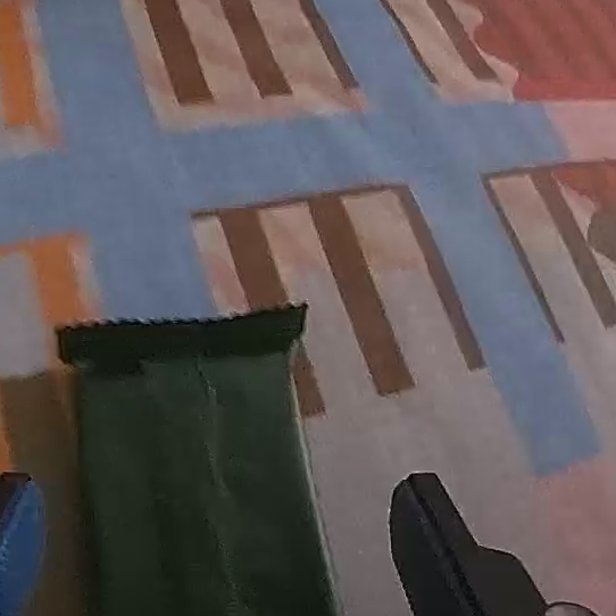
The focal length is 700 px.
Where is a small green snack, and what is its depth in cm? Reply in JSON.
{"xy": [211, 599], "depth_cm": 12.5}
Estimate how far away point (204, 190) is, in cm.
17.2
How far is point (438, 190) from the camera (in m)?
0.19
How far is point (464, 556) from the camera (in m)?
0.09
